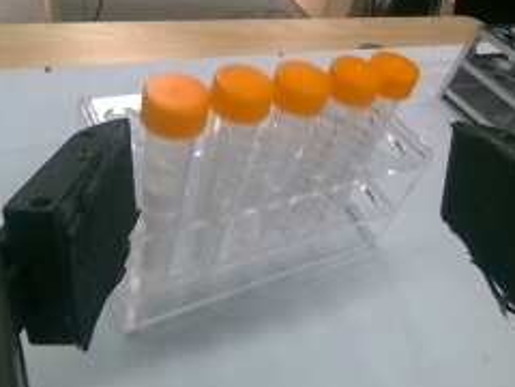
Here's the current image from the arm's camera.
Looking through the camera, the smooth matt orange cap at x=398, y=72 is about 185 mm away.
